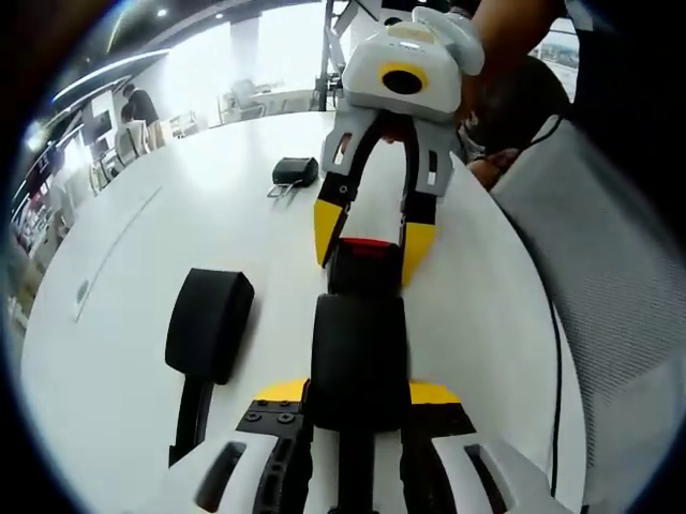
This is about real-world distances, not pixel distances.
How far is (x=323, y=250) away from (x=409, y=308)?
7.7cm

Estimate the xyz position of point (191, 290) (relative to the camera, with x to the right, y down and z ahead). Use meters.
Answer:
(-0.107, 0.011, 0.122)

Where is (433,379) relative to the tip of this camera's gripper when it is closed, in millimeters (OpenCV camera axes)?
(47, 8, 9)

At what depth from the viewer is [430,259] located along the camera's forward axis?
7.34 inches

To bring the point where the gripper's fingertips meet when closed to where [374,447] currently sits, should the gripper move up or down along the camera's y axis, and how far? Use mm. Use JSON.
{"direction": "down", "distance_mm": 36}

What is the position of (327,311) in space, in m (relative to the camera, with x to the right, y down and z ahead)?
(-0.013, 0.020, 0.116)

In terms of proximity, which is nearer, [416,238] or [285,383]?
[285,383]

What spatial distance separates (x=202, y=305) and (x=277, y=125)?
0.514m

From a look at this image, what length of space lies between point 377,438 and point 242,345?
0.336 feet

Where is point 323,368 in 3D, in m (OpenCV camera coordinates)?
(-0.014, 0.045, 0.100)

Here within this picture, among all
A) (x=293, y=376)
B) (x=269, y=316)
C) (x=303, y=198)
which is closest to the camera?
(x=293, y=376)

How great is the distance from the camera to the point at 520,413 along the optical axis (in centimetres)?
10.3

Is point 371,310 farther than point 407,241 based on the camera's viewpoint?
No

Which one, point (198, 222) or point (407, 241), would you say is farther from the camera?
point (198, 222)

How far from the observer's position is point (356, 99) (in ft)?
0.419

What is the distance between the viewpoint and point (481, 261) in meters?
0.189

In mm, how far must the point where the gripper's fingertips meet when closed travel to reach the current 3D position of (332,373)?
24

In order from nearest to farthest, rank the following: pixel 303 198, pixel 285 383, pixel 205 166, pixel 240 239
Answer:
pixel 285 383 → pixel 240 239 → pixel 303 198 → pixel 205 166

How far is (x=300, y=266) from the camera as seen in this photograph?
17.6cm

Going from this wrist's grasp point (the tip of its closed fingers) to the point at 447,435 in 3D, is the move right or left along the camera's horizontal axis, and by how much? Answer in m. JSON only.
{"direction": "right", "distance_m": 0.027}

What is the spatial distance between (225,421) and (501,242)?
0.290 m

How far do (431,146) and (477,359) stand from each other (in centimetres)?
15.9

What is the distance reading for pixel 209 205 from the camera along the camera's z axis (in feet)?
0.757

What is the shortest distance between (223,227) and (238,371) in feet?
0.492

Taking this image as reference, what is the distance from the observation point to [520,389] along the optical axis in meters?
0.115

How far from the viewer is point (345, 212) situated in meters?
0.166

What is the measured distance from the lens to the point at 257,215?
215mm
